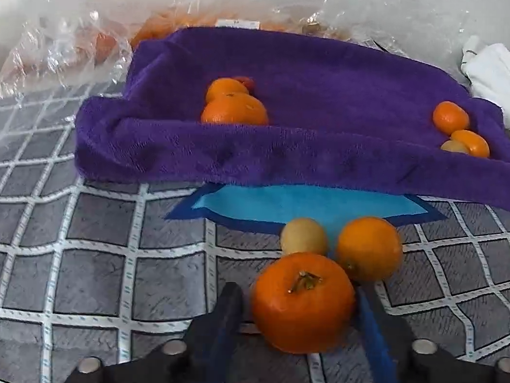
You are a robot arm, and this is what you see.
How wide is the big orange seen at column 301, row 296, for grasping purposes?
It's about 39mm across.
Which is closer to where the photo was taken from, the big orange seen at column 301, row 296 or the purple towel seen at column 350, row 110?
The closer one is the big orange.
